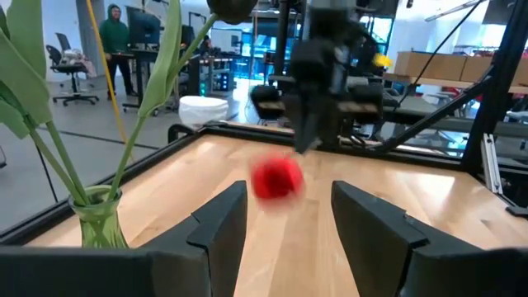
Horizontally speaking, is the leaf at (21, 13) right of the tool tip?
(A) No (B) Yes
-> A
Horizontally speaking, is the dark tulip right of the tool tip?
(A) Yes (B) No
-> B
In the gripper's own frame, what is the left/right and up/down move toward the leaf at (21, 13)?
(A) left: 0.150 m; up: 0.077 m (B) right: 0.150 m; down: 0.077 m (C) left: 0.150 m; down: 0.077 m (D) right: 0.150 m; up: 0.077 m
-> A
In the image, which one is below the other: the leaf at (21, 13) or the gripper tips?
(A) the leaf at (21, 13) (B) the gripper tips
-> B
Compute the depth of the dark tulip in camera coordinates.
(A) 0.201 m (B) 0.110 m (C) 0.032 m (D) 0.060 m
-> A
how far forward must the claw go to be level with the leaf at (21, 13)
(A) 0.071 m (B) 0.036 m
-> A
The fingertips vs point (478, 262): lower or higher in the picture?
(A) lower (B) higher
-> B
